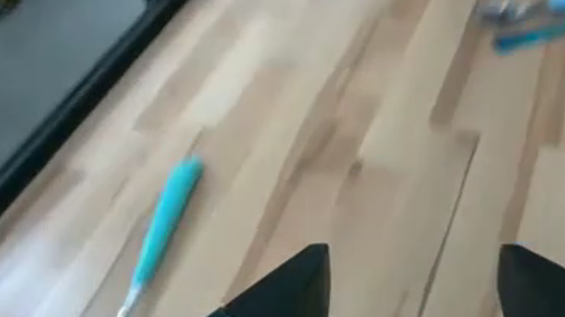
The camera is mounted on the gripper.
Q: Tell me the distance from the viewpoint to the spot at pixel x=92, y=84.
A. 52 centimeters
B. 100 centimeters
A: A
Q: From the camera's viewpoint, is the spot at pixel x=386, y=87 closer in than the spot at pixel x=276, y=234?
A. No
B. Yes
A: A
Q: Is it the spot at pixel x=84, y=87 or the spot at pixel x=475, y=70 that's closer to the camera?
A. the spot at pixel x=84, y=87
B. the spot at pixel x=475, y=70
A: B
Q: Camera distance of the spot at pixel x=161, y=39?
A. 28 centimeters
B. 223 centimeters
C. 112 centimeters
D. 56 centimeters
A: D
